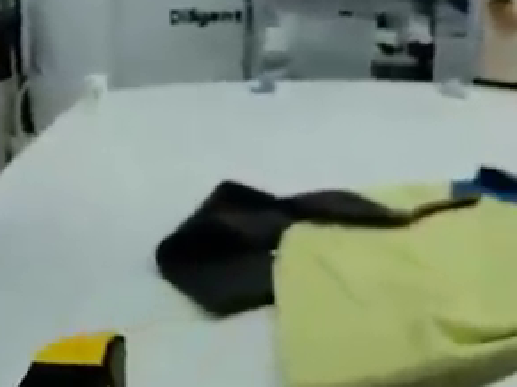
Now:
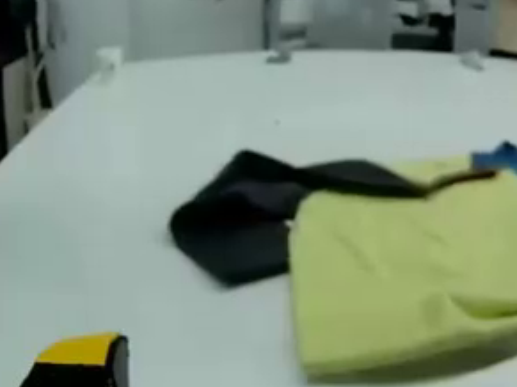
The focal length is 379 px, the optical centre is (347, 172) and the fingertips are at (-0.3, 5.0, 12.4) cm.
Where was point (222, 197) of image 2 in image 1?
[207, 227]
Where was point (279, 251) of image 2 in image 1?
[264, 280]
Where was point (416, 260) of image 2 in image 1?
[400, 286]
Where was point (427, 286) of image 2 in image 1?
[411, 311]
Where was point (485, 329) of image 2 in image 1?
[470, 354]
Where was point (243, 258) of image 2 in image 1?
[229, 288]
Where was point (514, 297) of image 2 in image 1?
[498, 321]
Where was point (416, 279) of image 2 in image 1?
[401, 305]
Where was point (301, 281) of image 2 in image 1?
[286, 308]
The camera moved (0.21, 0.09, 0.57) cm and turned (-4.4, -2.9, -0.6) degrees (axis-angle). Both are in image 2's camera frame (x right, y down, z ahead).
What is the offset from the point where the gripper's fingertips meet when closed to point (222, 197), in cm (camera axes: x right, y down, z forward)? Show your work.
In image 1: (207, 227)
Lens distortion: small
Corrected for the turn = (207, 227) rotated by (4.4, 2.9, 0.6) degrees = (229, 196)
Disparity in x = 229 - 222 = 7 px, too small to triangulate
Depth ≈ 35.0 cm
Right of the camera ≈ -11.9 cm
Down from the camera ≈ 2.5 cm
From the fingertips = (right, down, depth) - fingertips = (-11.9, 2.5, 35.0) - (-0.3, 5.0, 12.4) = (-11.6, -2.5, 22.6) cm
Between the fingers? no
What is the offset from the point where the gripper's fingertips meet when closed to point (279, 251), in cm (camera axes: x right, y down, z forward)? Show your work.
In image 1: (264, 280)
Lens distortion: small
Corrected for the turn = (264, 280) rotated by (4.4, 2.9, 0.6) degrees = (284, 248)
Disparity in x = 284 - 279 = 5 px, too small to triangulate
Depth ≈ 32.5 cm
Right of the camera ≈ -5.9 cm
Down from the camera ≈ 7.0 cm
From the fingertips = (right, down, depth) - fingertips = (-5.9, 7.0, 32.5) - (-0.3, 5.0, 12.4) = (-5.6, 2.0, 20.1) cm
Between the fingers? no
